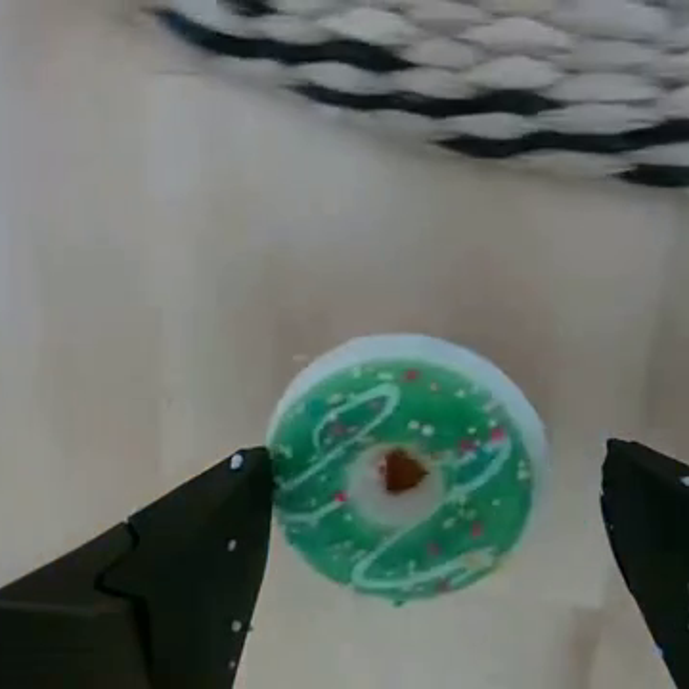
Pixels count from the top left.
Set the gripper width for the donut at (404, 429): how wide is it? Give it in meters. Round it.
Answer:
Around 0.05 meters across.
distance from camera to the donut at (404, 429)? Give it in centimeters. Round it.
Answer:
The depth is 10 centimeters.
